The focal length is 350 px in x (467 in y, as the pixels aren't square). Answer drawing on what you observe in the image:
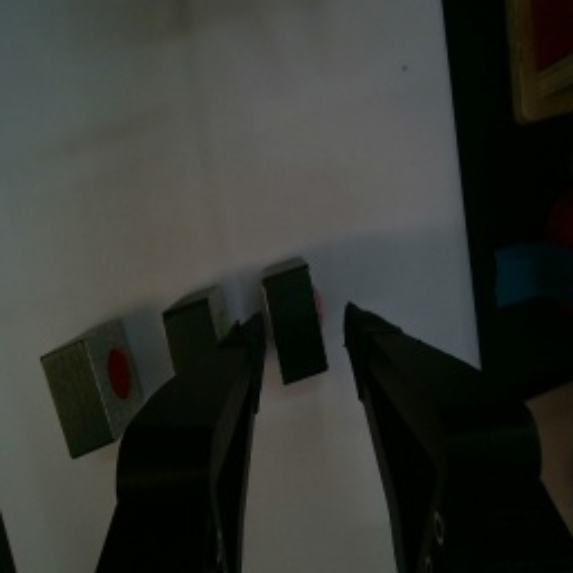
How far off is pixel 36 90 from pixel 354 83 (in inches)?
6.30

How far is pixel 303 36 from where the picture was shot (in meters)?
0.175

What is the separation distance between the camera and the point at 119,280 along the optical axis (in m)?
0.184

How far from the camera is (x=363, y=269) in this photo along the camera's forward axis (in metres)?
0.190

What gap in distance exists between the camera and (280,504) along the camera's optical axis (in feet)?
0.657

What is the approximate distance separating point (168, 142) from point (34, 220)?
0.254 ft

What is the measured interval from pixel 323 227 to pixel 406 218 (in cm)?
4.5

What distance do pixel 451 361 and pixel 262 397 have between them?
0.391ft

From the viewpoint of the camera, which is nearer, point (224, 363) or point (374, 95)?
point (224, 363)

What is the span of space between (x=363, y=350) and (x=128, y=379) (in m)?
0.125

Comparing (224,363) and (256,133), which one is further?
(256,133)

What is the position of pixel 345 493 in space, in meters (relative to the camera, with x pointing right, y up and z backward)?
(0.033, -0.089, -0.201)

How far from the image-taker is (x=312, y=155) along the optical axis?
182 millimetres

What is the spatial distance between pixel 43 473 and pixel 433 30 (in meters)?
0.272

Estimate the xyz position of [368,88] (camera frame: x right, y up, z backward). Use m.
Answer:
(0.041, 0.076, -0.179)

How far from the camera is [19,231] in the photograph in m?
0.182

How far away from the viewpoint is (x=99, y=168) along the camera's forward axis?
0.179 metres

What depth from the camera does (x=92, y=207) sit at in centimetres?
18.0

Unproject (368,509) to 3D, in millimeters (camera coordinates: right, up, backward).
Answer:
(46, -97, -203)

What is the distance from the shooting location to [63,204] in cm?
18.0

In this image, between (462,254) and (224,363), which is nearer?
(224,363)
